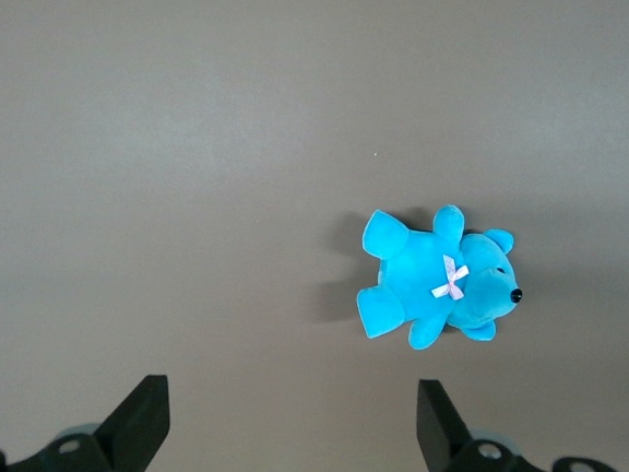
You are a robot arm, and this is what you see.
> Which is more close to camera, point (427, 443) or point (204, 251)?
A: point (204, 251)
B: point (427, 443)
B: point (427, 443)
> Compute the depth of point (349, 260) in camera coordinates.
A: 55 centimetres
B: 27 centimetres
A: 55 centimetres
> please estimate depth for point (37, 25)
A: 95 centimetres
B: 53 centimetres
B: 53 centimetres
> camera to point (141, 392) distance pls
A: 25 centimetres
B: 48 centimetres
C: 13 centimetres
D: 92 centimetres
C: 13 centimetres
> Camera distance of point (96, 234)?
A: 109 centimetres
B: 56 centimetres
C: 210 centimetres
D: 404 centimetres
B: 56 centimetres
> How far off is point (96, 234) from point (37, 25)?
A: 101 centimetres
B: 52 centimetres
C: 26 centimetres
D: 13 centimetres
C: 26 centimetres
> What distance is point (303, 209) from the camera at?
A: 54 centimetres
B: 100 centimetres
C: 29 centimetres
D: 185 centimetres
A: 54 centimetres
